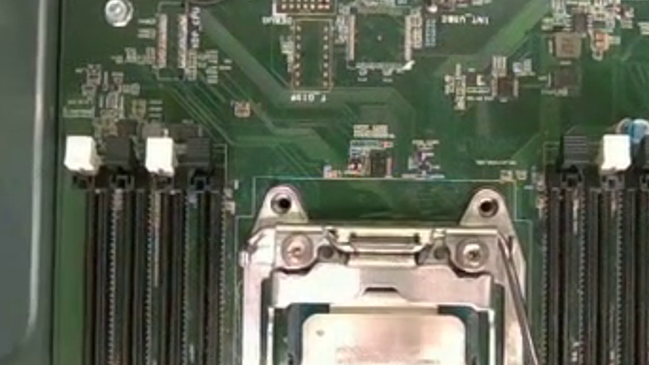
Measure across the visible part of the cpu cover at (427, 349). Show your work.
Real size ≈ 7.9 cm
Endpoints: (242, 346), (539, 352)
Size in pixels = sqrt((539 - 242)^2 + (352 - 346)^2) = 297 px
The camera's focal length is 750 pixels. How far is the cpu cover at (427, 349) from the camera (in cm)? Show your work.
Distance from the camera = focal length * real size / size in pixels = 750 * 7.9 / 297 = 19.9 cm
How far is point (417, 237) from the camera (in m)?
0.199
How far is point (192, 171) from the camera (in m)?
0.193
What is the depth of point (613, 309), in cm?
20.0
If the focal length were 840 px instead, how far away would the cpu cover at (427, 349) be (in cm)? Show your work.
Distance from the camera = focal length * real size / size in pixels = 840 * 7.9 / 297 = 22.3 cm
